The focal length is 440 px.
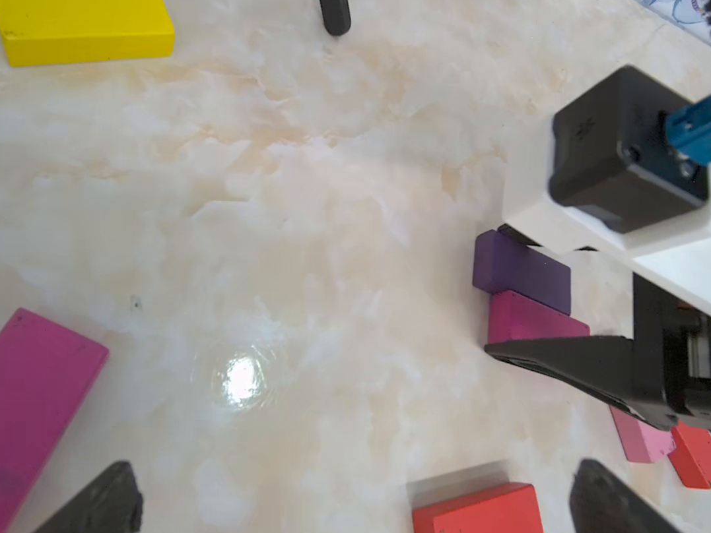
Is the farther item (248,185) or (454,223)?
(454,223)

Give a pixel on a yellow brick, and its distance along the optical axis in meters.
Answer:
[76, 15], 0.164 meters

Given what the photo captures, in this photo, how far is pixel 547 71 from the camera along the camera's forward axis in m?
0.344

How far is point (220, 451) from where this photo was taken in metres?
0.166

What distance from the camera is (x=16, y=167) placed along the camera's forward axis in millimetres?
157

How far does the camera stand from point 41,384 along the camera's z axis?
0.446ft

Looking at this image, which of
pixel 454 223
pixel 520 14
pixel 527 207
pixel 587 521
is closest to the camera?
pixel 587 521

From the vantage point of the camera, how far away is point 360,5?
26.2 centimetres

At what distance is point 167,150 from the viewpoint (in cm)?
18.4

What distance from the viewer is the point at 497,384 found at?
0.772 feet

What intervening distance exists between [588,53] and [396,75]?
23.3cm

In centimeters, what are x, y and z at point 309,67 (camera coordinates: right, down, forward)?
(-2.4, -9.9, 23.0)

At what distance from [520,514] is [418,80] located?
0.222 metres

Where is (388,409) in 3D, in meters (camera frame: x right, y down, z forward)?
(0.015, 0.059, 0.203)

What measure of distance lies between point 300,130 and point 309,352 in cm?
10.1

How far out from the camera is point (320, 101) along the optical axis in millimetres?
228

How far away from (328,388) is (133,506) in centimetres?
9.8

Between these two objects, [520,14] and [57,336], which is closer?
[57,336]
